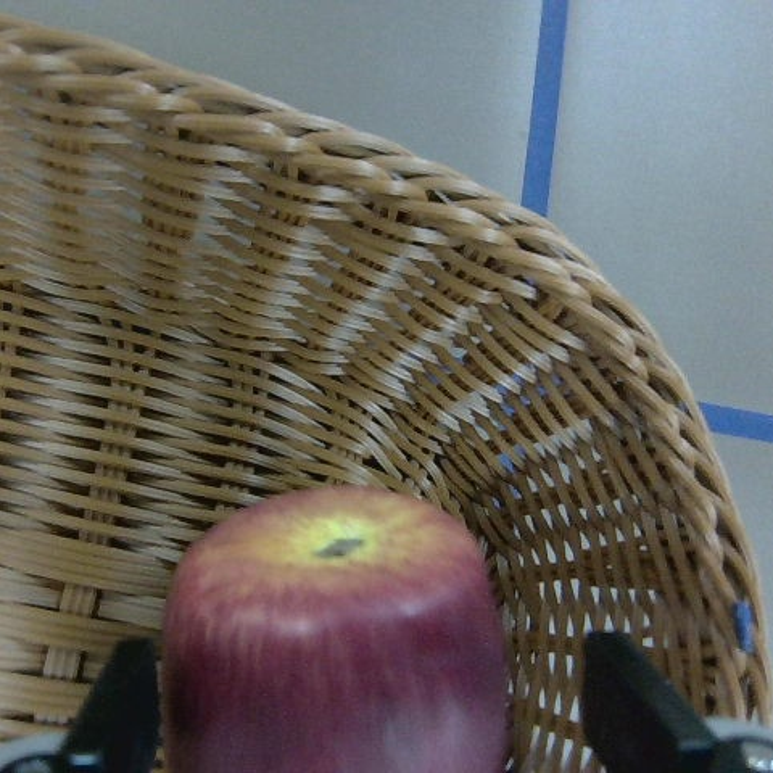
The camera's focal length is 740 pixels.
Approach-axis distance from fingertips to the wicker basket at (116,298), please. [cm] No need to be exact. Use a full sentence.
Ignoring sideways offset, the wicker basket at (116,298) is ahead of the fingertips along the gripper's pointing direction by 5 centimetres.
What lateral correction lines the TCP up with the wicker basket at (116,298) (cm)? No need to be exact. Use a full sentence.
For the fingers to line up with the wicker basket at (116,298), the hand should shift 7 centimetres to the left.
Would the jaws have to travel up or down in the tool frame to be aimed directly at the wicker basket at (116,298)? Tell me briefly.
Move up.
